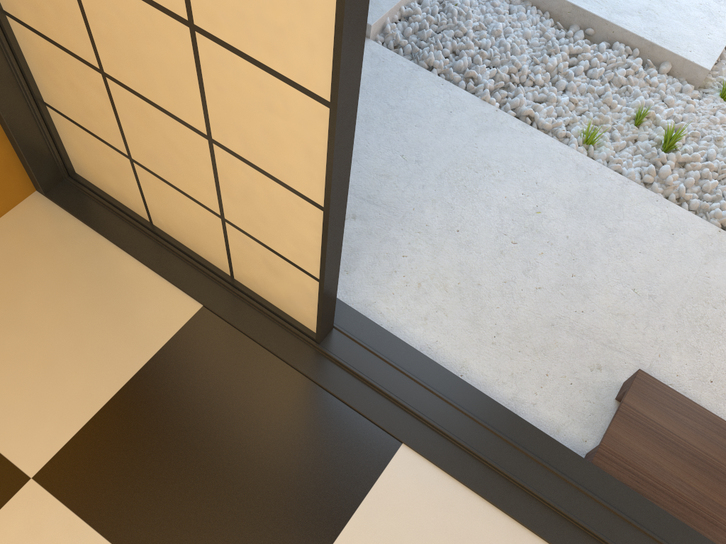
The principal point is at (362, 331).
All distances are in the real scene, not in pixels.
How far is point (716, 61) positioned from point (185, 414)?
8.69ft

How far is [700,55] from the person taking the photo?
8.46 ft

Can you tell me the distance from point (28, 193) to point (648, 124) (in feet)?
7.31

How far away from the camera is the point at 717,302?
2064mm

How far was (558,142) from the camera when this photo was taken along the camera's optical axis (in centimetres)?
235

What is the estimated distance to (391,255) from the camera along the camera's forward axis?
2.03 meters

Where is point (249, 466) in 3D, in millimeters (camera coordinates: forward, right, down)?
(1528, -278, 331)

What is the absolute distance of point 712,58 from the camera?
2577 millimetres

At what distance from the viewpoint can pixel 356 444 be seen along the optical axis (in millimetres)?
1580

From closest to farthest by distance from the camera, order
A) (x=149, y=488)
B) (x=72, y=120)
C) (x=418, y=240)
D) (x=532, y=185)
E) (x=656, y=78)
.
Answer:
1. (x=149, y=488)
2. (x=72, y=120)
3. (x=418, y=240)
4. (x=532, y=185)
5. (x=656, y=78)

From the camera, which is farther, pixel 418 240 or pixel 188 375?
pixel 418 240

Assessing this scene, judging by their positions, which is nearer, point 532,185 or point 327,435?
point 327,435

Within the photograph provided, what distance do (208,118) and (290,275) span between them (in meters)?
0.43

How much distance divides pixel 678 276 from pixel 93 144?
6.07 feet

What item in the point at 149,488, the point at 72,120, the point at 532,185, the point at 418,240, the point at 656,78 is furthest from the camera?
the point at 656,78

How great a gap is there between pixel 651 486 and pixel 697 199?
122cm

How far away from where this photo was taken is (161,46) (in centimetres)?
115

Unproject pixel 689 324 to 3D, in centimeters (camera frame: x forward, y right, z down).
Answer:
(201, 105, -2)

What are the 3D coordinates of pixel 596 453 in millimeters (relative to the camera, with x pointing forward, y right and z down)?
(1663, 621, 326)

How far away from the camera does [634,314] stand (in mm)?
2009

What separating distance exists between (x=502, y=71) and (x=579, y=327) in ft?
3.83

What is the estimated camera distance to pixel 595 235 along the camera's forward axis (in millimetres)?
2149

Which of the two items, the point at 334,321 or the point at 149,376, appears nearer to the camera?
the point at 149,376
